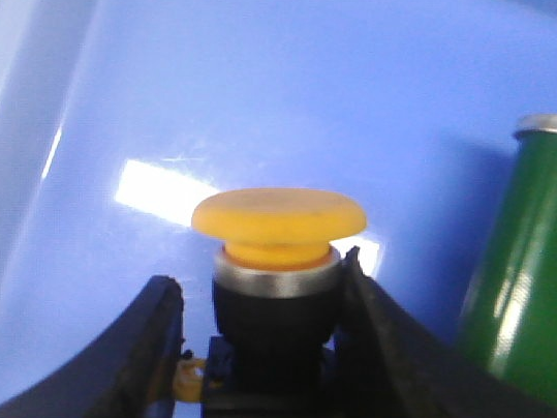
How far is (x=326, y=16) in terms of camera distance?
219 mm

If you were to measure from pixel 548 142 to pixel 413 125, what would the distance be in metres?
0.068

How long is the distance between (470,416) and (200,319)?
0.159 m

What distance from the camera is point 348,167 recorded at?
219 mm

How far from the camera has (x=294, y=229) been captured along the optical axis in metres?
0.108

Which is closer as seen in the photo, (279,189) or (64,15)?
(279,189)

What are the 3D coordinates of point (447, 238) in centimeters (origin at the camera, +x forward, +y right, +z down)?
(22.0, 7.2, 1.2)

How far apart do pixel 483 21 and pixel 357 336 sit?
0.174 m

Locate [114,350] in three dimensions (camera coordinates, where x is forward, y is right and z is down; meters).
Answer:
(0.085, -0.027, 0.023)

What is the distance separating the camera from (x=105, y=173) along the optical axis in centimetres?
21.3

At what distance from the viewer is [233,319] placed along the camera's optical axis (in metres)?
0.112

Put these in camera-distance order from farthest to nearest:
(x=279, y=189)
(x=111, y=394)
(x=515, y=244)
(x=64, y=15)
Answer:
(x=64, y=15)
(x=515, y=244)
(x=279, y=189)
(x=111, y=394)

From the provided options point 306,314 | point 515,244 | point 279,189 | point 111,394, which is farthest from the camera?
point 515,244

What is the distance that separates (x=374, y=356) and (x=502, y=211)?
0.095 meters

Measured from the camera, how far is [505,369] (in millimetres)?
154

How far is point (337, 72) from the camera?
8.62 inches

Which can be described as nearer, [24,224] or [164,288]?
[164,288]

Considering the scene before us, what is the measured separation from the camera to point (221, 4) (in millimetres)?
217

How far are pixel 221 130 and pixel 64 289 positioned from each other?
9.3 centimetres

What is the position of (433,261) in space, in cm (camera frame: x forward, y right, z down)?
(21.9, 6.6, 2.2)

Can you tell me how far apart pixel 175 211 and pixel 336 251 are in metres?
0.110

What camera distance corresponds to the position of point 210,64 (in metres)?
0.216

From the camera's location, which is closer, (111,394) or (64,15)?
(111,394)
